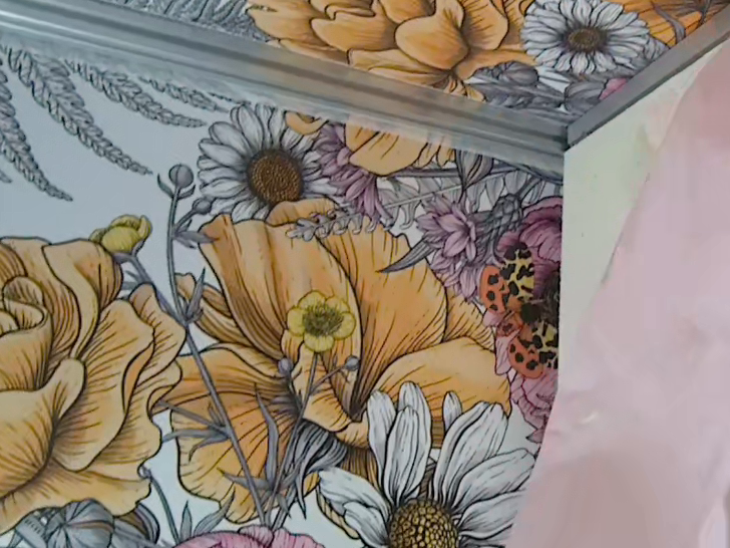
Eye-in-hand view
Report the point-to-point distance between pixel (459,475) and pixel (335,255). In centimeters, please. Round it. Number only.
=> 26
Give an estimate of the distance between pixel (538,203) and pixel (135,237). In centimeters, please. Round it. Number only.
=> 43
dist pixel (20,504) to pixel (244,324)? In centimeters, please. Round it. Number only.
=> 23
